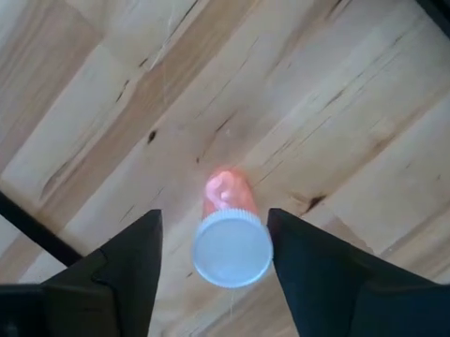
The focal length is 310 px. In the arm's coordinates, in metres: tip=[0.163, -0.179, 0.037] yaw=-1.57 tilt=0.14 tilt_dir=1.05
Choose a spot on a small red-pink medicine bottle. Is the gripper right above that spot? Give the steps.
Small red-pink medicine bottle: pixel (232, 249)
Spot straight below the gripper: (221, 220)
Offset right in the picture ≈ 0.005 m
Offset up in the picture ≈ -0.006 m
Picture right, in the arm's axes = (cos(yaw), sin(yaw)) = (cos(-1.57), sin(-1.57)) = (0.001, -1.000)
Picture up, in the arm's axes = (-sin(yaw), cos(yaw)) = (1.000, 0.001)
Move = offset right × picture right + offset up × picture up = 0.005 × (0.001, -1.000) + (-0.006) × (1.000, 0.001) = (-0.006, -0.005) m
Goal = tip + move = (0.163, -0.179) + (-0.006, -0.005) = (0.157, -0.184) m
Distance to move = √((-0.006)² + (-0.005)²) = 0.008 m
Lined up (within 0.02 m)? 0.008 < 0.02, so yes
